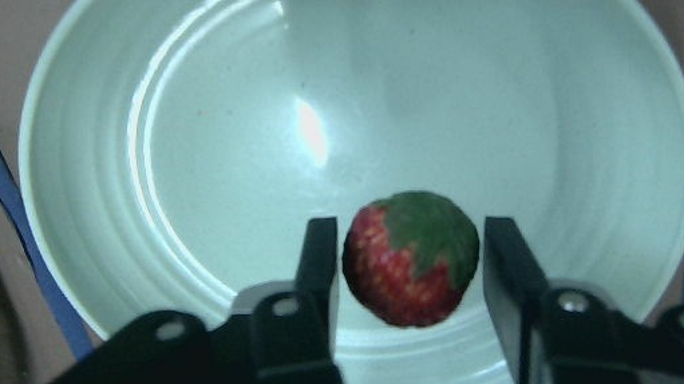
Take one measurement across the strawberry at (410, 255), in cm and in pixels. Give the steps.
Physical size ~ 3.2 cm
Opposite edges: (410, 192), (410, 325)
Size in pixels = 325 - 192 = 133 px
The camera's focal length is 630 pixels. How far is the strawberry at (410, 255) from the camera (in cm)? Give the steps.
Depth = focal length * physical size / size in pixels = 630 * 3.2 / 133 = 15.2 cm
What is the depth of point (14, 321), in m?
0.246
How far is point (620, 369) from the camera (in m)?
0.086
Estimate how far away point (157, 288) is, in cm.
21.8
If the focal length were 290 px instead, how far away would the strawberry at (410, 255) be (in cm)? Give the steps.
Depth = focal length * physical size / size in pixels = 290 * 3.2 / 133 = 7.0 cm
